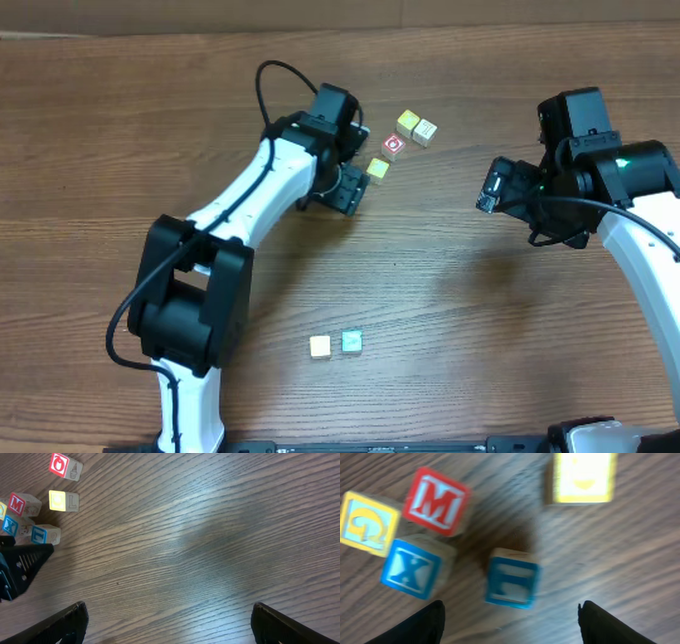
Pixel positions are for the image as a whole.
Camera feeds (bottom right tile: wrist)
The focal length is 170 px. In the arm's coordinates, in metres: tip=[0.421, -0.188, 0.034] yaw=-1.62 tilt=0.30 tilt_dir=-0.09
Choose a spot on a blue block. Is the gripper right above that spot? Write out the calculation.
Blue block: pixel (511, 580)
Where the gripper would land: (508, 600)
Gap right in the picture ≈ 0.001 m
Gap up in the picture ≈ 0.013 m
Picture right, in the arm's axes = (cos(yaw), sin(yaw)) = (cos(-1.62), sin(-1.62)) = (-0.049, -0.999)
Picture up, in the arm's axes = (-sin(yaw), cos(yaw)) = (0.999, -0.049)
Move = gap right · picture right + gap up · picture up = 0.001 · (-0.049, -0.999) + 0.013 · (0.999, -0.049) = (0.013, -0.002) m
New position = tip + move = (0.421, -0.188) + (0.013, -0.002) = (0.434, -0.190) m
Length of the move = √(0.013² + (-0.002)²) = 0.013 m
Lined up (within 0.02 m)? 0.013 < 0.02, so yes
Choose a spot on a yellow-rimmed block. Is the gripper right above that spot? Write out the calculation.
Yellow-rimmed block: pixel (369, 523)
Where the gripper would land: (508, 600)
Gap right in the picture ≈ -0.080 m
Gap up in the picture ≈ 0.047 m
Picture right, in the arm's axes = (cos(yaw), sin(yaw)) = (cos(-1.62), sin(-1.62)) = (-0.049, -0.999)
Picture up, in the arm's axes = (-sin(yaw), cos(yaw)) = (0.999, -0.049)
Move = gap right · picture right + gap up · picture up = -0.080 · (-0.049, -0.999) + 0.047 · (0.999, -0.049) = (0.051, 0.078) m
New position = tip + move = (0.421, -0.188) + (0.051, 0.078) = (0.472, -0.110) m
Length of the move = √(0.051² + 0.078²) = 0.093 m
Lined up (within 0.02 m)? 0.093 ≥ 0.02, so no
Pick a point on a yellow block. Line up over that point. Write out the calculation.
Yellow block: pixel (584, 477)
Where the gripper would land: (508, 600)
Gap right in the picture ≈ 0.040 m
Gap up in the picture ≈ 0.073 m
Picture right, in the arm's axes = (cos(yaw), sin(yaw)) = (cos(-1.62), sin(-1.62)) = (-0.049, -0.999)
Picture up, in the arm's axes = (-sin(yaw), cos(yaw)) = (0.999, -0.049)
Move = gap right · picture right + gap up · picture up = 0.040 · (-0.049, -0.999) + 0.073 · (0.999, -0.049) = (0.071, -0.044) m
New position = tip + move = (0.421, -0.188) + (0.071, -0.044) = (0.492, -0.232) m
Length of the move = √(0.071² + (-0.044)²) = 0.084 m
Lined up to begin with (within 0.02 m)? 0.084 ≥ 0.02, so no
